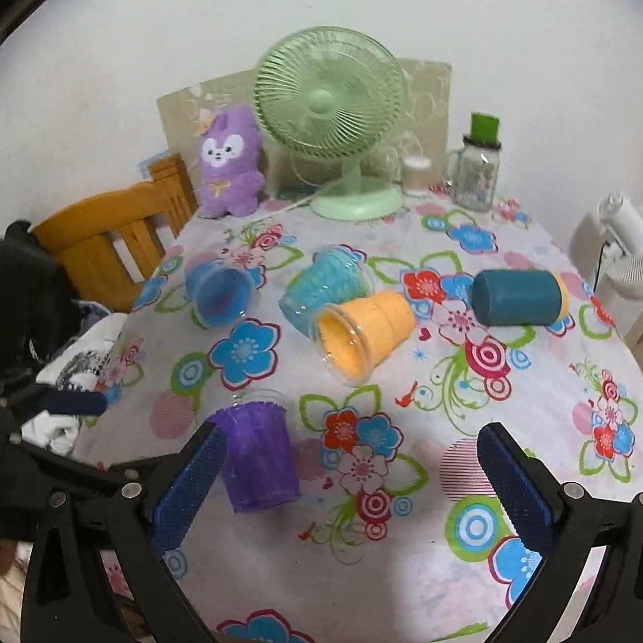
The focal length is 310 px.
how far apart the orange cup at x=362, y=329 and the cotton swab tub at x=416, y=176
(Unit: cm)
Approximately 41.9 cm.
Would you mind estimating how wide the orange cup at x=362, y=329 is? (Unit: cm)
Roughly 6.3 cm.
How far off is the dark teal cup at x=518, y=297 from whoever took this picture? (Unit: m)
I'd estimate 0.289 m.
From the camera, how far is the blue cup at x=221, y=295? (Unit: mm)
I'd estimate 337 mm.
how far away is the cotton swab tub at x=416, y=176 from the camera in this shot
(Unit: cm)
About 51.0 cm from the camera.
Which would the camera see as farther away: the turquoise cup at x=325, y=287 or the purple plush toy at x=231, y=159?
It would be the purple plush toy.
